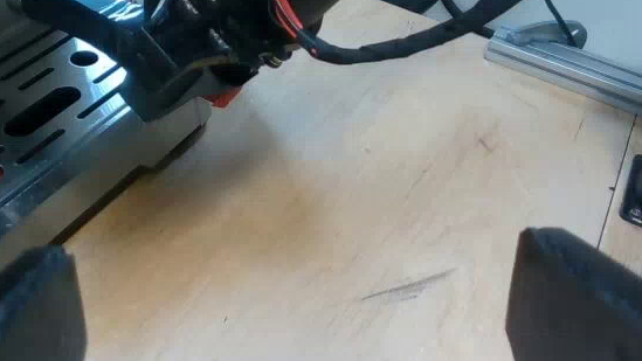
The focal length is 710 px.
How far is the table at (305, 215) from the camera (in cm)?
48.5
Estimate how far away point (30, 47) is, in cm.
48.4
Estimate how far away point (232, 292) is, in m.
0.418
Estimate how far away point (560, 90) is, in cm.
61.4
